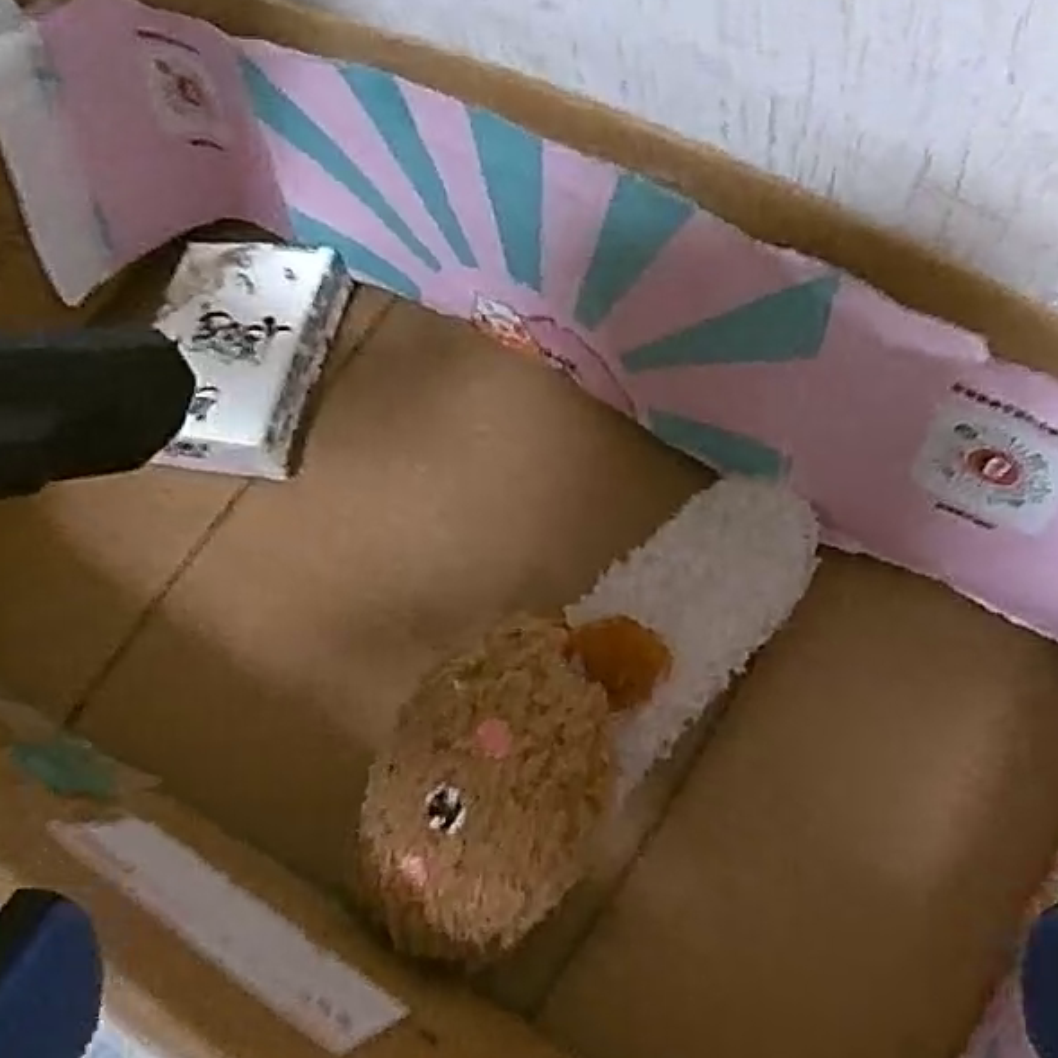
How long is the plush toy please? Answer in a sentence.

It comes to about 0.118 m.

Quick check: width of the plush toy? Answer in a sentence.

My estimate is 0.041 m.

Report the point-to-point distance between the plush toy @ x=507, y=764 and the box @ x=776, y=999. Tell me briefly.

About 0.077 m.

